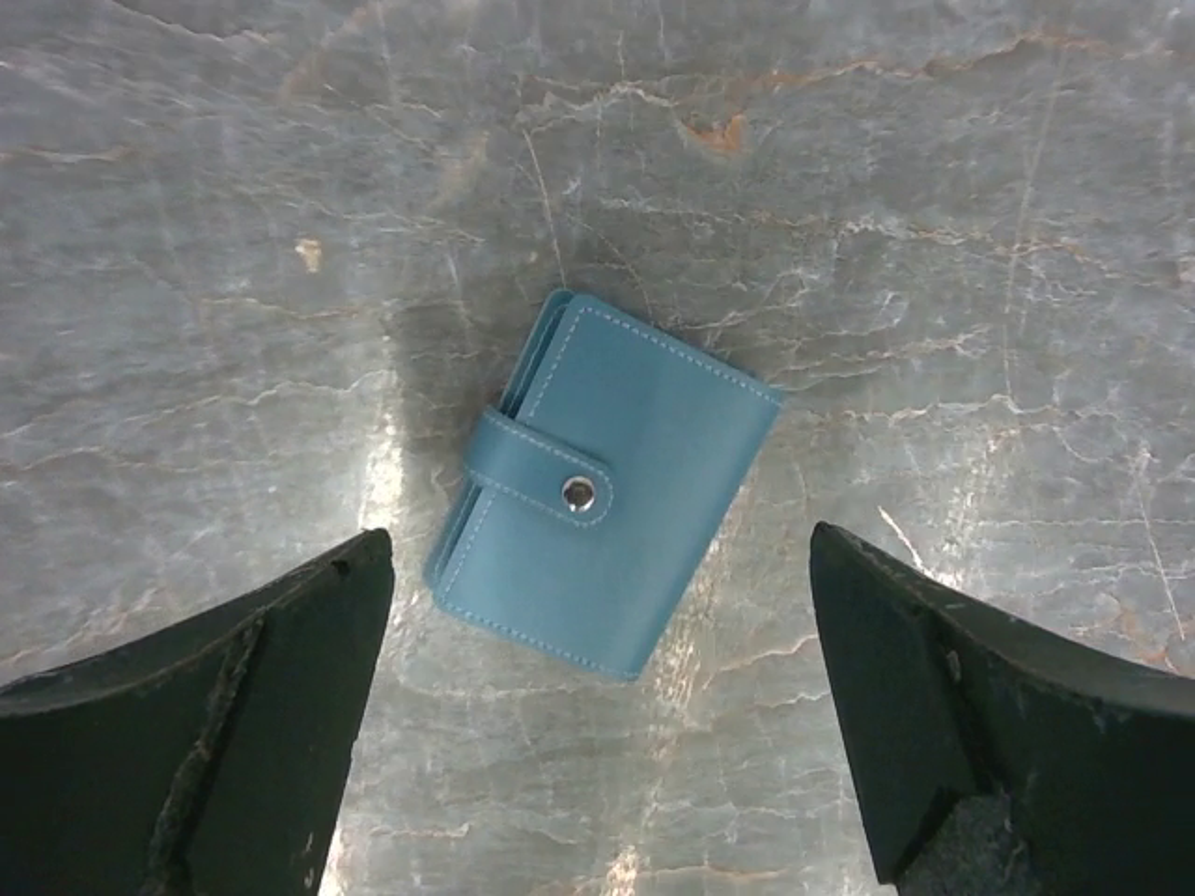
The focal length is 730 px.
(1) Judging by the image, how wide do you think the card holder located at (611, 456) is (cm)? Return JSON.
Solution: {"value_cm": 8.0}
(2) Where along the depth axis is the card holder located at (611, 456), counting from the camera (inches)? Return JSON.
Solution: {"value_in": 8.5}
